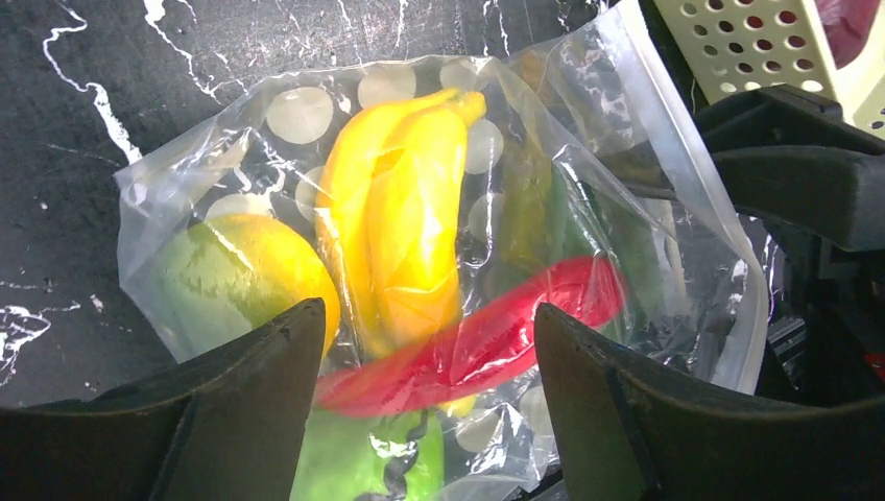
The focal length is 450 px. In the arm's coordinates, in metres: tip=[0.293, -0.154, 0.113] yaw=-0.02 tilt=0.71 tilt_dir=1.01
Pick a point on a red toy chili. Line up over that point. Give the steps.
Red toy chili: at (477, 354)
Where the gripper would land: (410, 293)
Gap right in the picture ≈ 0.021 m
Gap up in the picture ≈ -0.023 m
Picture right, in the arm's axes = (cos(yaw), sin(yaw)) = (cos(-0.02), sin(-0.02)) = (1.000, -0.020)
Picture up, in the arm's axes = (-sin(yaw), cos(yaw)) = (0.020, 1.000)
Move = gap right × picture right + gap up × picture up = 0.021 × (1.000, -0.020) + (-0.023) × (0.020, 1.000) = (0.021, -0.023) m
New position = tip + move = (0.293, -0.154) + (0.021, -0.023) = (0.314, -0.177) m
Distance to move = √(0.021² + (-0.023)²) = 0.031 m
Lined up already (within 0.02 m)? 0.031 ≥ 0.02, so no
